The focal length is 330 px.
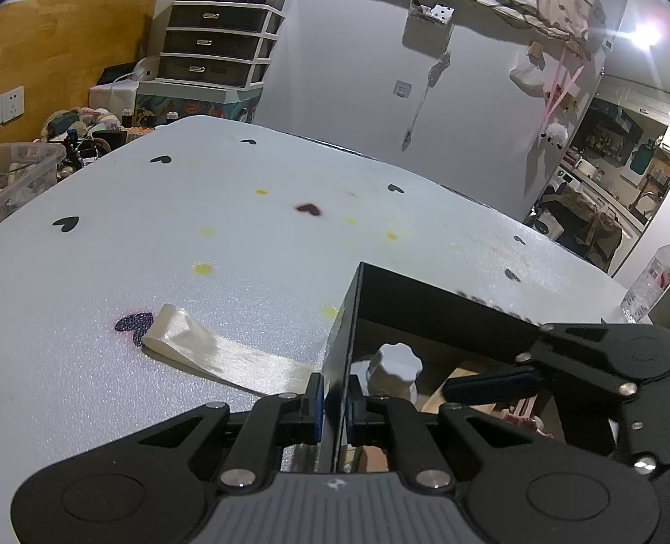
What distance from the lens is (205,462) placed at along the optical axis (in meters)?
0.07

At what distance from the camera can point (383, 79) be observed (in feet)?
3.29

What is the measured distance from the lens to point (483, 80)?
931 mm

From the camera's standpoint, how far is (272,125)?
113.6 centimetres

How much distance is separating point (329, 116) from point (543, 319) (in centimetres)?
100.9

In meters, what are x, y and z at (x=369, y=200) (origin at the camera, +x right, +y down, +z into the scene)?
(0.048, -0.099, 0.450)

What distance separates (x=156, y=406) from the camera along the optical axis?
15.4 centimetres

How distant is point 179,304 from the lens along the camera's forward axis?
218 mm

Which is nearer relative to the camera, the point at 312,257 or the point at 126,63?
the point at 312,257

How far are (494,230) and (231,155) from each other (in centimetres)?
44.8

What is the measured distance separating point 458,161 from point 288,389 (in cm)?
115.9

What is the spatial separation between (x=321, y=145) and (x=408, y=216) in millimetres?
243

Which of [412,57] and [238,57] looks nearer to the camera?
[238,57]

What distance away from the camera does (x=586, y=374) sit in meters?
0.11

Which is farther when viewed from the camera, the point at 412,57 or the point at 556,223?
the point at 556,223

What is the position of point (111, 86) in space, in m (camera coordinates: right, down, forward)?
(-0.719, -0.631, 0.769)

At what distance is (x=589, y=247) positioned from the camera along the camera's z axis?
3.520ft

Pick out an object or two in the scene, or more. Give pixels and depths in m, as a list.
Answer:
- open box (425,292): 0.205 m
- white table (159,228): 0.275 m
